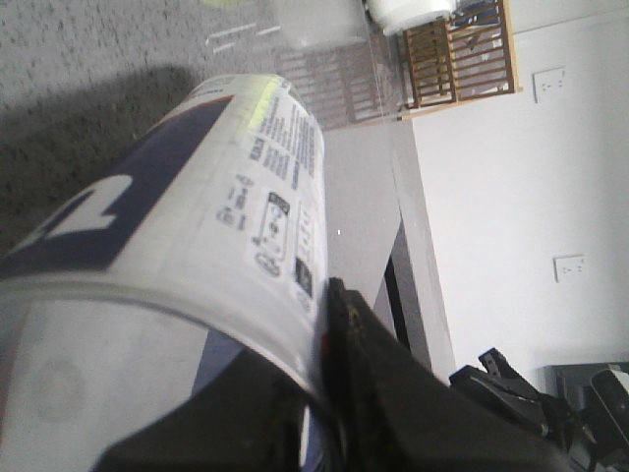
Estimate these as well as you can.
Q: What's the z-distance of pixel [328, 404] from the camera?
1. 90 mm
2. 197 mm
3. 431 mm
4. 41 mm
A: 1
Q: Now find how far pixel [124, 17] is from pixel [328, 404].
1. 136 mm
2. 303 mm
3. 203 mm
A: 3
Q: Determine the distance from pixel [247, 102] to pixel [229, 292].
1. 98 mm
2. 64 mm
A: 1
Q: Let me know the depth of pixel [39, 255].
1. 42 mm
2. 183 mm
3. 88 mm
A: 3
